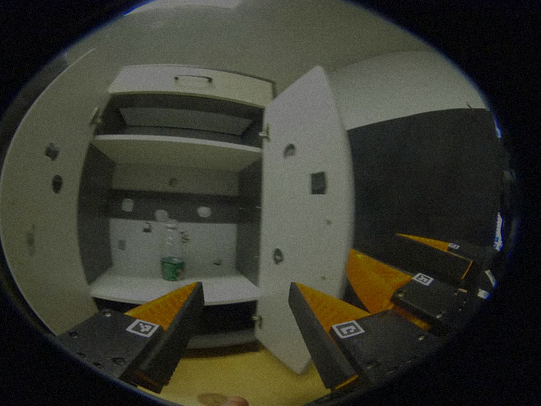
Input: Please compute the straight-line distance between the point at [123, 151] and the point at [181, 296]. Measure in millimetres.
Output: 500 mm
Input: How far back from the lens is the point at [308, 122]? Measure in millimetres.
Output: 292 mm
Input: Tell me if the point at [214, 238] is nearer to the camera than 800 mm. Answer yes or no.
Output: Yes
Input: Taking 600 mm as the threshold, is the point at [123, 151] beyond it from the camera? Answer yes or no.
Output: No
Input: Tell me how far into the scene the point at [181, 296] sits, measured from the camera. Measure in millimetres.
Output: 105 mm
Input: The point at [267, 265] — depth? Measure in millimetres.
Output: 372 mm
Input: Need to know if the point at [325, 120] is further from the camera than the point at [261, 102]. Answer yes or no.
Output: No
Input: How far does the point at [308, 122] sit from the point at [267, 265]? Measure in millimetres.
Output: 336 mm
